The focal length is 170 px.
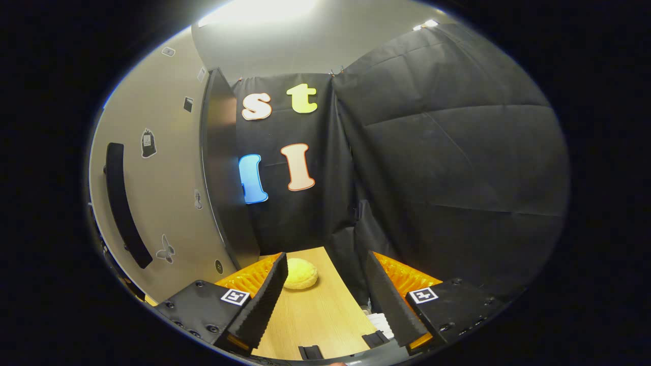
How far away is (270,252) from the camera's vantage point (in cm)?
91.3

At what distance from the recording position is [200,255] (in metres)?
0.234

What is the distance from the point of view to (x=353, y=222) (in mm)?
1001

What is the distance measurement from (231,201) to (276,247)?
23.32 inches

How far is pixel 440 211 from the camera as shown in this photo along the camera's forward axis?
0.466m

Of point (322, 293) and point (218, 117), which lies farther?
point (322, 293)

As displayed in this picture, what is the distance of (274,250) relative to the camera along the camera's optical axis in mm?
923

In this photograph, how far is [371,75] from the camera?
0.634 meters

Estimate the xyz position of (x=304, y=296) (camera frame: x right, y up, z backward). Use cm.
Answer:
(-8.1, -46.0, -46.8)

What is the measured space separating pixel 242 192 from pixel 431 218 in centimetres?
77.8

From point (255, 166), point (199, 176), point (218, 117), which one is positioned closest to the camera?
point (199, 176)

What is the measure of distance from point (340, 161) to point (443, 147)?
636mm

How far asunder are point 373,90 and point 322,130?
449mm

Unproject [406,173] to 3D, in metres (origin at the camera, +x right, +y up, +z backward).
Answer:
(0.318, 0.062, -0.588)

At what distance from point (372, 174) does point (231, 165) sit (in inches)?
25.77

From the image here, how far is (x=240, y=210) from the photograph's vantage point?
1.849ft

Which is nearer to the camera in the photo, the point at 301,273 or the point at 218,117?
the point at 218,117

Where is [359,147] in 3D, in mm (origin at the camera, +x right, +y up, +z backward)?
(185, 248, -855)

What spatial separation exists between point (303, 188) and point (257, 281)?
2.921ft

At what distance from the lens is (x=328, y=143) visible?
3.271 feet

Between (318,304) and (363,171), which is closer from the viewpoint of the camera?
(318,304)

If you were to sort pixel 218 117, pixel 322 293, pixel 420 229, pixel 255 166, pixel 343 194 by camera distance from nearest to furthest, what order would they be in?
1. pixel 218 117
2. pixel 322 293
3. pixel 420 229
4. pixel 255 166
5. pixel 343 194

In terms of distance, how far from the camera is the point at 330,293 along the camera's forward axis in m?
0.479
